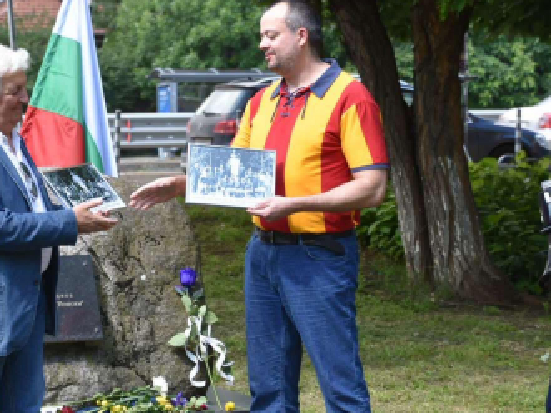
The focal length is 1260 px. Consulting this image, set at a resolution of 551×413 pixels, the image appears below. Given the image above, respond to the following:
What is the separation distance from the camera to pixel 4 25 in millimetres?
42164

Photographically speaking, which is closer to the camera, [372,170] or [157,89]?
[372,170]

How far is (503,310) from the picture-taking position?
36.7ft

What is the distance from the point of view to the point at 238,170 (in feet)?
15.0

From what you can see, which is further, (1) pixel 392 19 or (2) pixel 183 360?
(1) pixel 392 19

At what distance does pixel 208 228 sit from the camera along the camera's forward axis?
14673 mm

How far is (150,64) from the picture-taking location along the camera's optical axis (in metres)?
43.2

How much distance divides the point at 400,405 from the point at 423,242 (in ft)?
13.8

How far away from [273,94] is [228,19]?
122ft

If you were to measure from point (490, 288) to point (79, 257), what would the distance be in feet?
20.8

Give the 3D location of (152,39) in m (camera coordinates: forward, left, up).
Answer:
(42.65, 4.15, 5.64)

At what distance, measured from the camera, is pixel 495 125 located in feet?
77.3

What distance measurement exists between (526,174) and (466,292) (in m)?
3.67

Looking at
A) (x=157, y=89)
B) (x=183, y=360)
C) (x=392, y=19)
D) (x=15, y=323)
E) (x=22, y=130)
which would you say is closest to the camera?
(x=15, y=323)

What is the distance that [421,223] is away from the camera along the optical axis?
38.3 ft

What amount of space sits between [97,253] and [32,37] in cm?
3484

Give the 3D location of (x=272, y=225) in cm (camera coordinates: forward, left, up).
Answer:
(476, 1, -7)

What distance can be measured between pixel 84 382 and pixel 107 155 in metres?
2.88

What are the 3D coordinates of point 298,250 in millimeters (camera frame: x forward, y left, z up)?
(4701, -86, -164)

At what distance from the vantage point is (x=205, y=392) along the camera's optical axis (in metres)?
5.97

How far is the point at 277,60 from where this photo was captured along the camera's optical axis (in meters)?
4.68

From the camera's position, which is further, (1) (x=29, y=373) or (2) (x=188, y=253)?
(2) (x=188, y=253)

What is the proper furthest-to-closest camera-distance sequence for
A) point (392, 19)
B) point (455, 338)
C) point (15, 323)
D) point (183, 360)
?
point (392, 19)
point (455, 338)
point (183, 360)
point (15, 323)
